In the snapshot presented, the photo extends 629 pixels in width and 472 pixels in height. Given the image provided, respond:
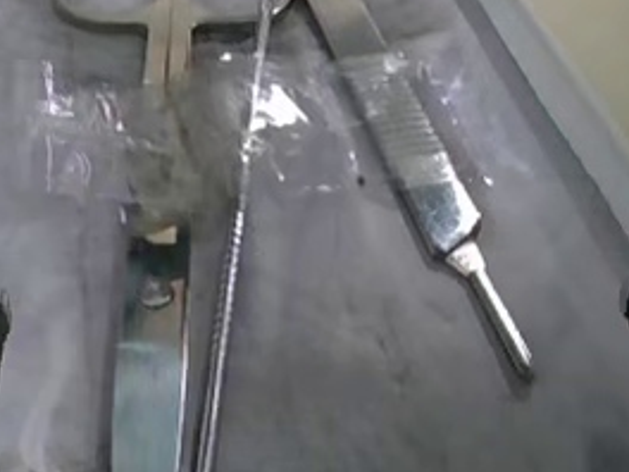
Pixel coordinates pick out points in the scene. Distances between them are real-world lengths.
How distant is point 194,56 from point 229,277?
1.87 inches

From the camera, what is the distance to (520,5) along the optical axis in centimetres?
16.5

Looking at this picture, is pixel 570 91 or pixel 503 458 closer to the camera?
pixel 503 458

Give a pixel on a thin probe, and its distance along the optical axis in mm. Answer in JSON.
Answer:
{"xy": [225, 334], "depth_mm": 111}

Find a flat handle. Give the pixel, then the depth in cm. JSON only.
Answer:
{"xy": [420, 172], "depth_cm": 13.3}

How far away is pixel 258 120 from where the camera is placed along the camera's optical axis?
139 mm

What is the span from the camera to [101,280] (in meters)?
0.12

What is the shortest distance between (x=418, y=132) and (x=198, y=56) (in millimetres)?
38

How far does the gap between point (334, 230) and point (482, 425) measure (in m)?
0.03

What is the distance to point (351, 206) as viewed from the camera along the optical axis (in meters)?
0.13

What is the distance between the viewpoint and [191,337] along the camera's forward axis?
0.11m

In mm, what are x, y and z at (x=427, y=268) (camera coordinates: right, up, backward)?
(14, -4, -121)

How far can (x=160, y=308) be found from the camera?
0.370 feet

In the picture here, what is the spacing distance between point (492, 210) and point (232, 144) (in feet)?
0.12

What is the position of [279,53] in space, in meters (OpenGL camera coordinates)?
(-0.006, 0.029, -0.151)

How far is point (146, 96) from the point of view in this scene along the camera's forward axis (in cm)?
14.1

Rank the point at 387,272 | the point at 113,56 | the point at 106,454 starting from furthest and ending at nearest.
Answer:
1. the point at 113,56
2. the point at 387,272
3. the point at 106,454

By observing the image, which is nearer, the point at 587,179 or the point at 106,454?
the point at 106,454

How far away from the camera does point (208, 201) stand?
12.6 cm
